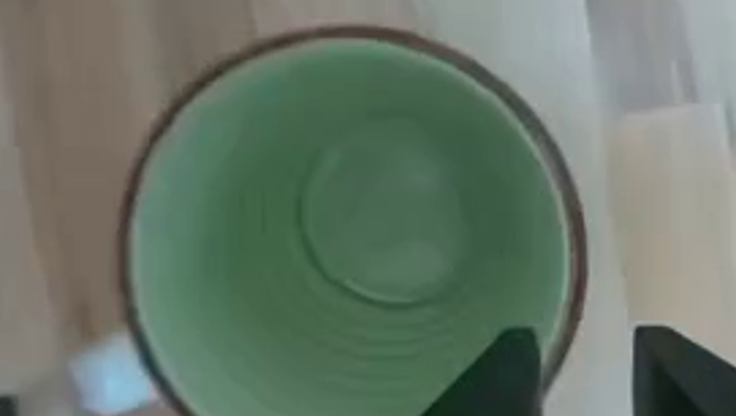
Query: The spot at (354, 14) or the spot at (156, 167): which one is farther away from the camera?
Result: Farther: the spot at (354, 14)
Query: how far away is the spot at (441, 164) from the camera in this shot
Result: Maybe 25.1 cm.
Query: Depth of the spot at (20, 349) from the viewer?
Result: It's 29.0 cm away.
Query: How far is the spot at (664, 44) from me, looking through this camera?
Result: Roughly 25.5 cm.
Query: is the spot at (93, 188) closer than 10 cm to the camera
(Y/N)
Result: N.
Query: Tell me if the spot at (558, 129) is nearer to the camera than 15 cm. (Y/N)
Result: N.
